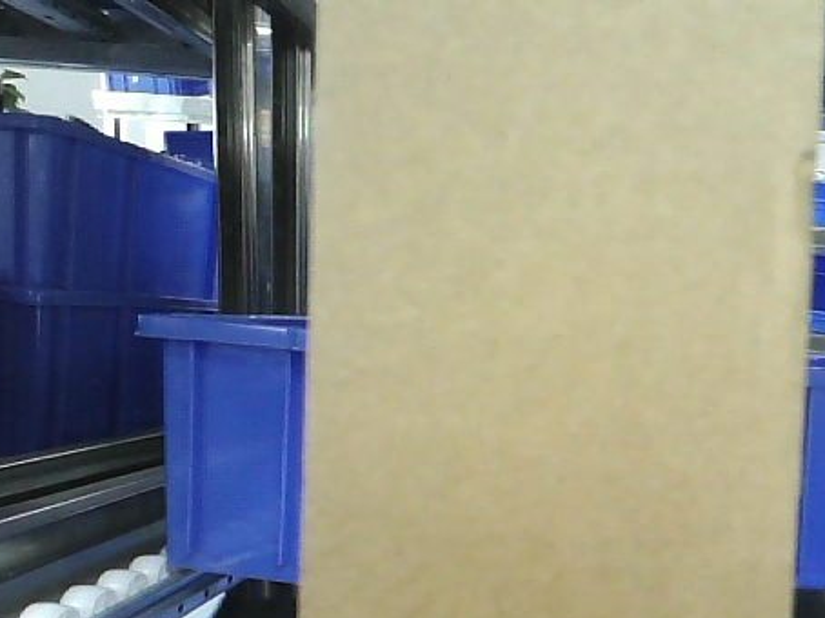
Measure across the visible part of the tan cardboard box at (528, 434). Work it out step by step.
True size ≈ 4.6 cm
Edge pixels: (308, 427), (802, 444)
Apparent size = sqrt((802 - 308)^2 + (444 - 427)^2) = 494 px
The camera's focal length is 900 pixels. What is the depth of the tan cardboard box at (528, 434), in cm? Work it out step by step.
Depth = focal length * true size / apparent size = 900 * 4.6 / 494 = 8.4 cm
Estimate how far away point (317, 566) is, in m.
0.085
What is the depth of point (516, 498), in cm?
8.3
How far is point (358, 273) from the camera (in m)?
0.083
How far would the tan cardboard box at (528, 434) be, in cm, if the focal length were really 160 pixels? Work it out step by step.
Depth = focal length * true size / apparent size = 160 * 4.6 / 494 = 1.5 cm
